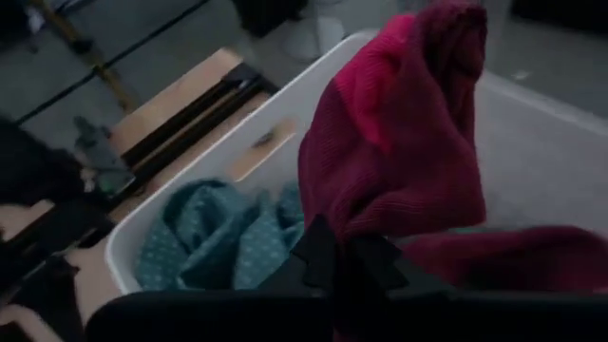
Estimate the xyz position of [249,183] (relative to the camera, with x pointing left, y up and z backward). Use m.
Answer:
(0.061, -0.012, -0.323)

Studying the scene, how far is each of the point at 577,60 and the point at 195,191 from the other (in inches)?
76.89

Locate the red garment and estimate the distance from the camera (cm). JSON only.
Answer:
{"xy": [399, 142], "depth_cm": 9.4}

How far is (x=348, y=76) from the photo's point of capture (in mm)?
105

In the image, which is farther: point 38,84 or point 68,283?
point 38,84

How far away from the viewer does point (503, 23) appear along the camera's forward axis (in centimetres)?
171.1

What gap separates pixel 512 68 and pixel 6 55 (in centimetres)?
344.3

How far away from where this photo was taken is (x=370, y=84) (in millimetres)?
99

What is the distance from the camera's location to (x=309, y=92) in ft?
1.009

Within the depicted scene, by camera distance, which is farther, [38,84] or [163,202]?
[38,84]

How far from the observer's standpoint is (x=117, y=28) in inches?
95.01

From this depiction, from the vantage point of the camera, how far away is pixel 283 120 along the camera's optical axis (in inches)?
12.91

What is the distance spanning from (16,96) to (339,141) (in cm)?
279.5

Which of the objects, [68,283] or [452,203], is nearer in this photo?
[452,203]

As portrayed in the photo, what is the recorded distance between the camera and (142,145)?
55.5 cm

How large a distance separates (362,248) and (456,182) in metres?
0.034

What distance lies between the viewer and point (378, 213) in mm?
89

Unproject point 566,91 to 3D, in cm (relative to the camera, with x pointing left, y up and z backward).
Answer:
(-119.5, 37.3, -141.5)
